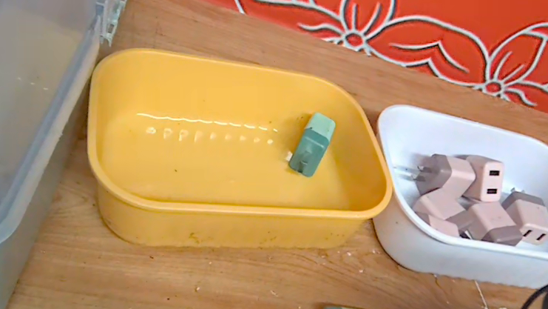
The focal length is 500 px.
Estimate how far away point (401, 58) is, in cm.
71.8
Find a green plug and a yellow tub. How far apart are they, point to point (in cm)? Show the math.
Green plug: at (316, 136), depth ≈ 46.3 cm
Yellow tub: at (193, 124), depth ≈ 47.6 cm
Difference across the image ≈ 11.7 cm
Depth difference = 47.6 - 46.3 = 1.3 cm
Distance = √(difference across the image² + depth difference²) = √(11.7² + 1.3²) = 11.8 cm
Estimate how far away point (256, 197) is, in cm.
44.6
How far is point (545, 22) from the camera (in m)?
0.685
